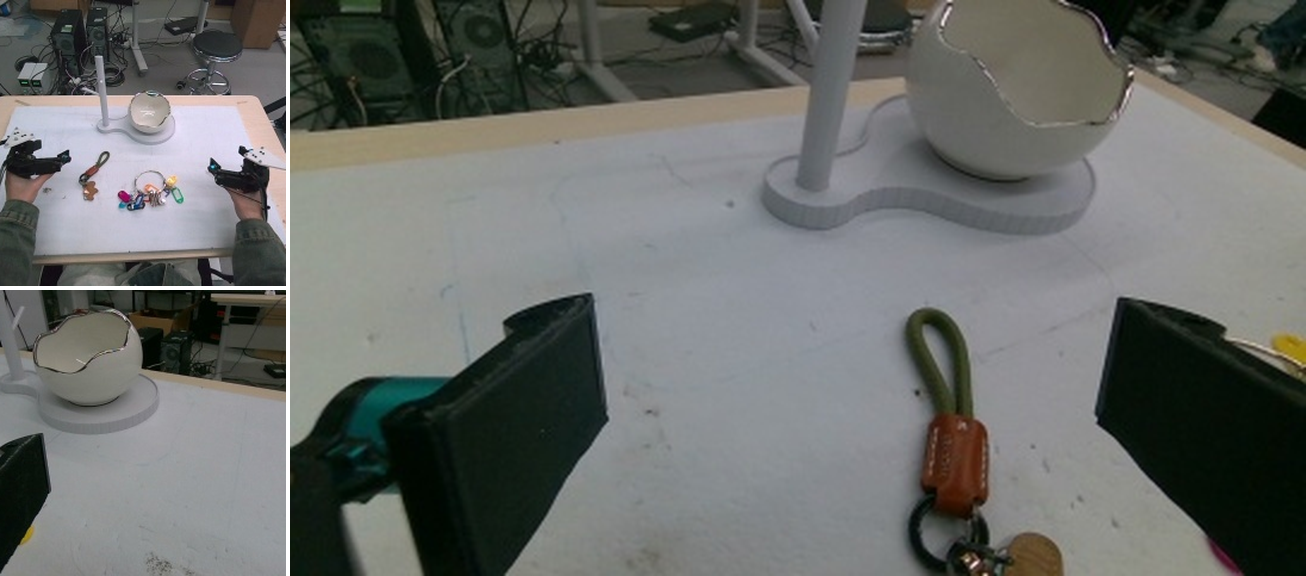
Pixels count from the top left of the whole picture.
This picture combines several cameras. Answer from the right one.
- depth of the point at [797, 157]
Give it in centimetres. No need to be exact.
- Roughly 33 cm.
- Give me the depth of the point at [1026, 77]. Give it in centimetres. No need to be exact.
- Roughly 37 cm.
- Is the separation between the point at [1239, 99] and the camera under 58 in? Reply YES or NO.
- NO.
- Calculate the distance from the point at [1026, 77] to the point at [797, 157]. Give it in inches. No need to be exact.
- Roughly 7 in.
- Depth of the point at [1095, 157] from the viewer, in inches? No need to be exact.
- Roughly 17 in.
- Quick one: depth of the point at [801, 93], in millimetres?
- Roughly 469 mm.
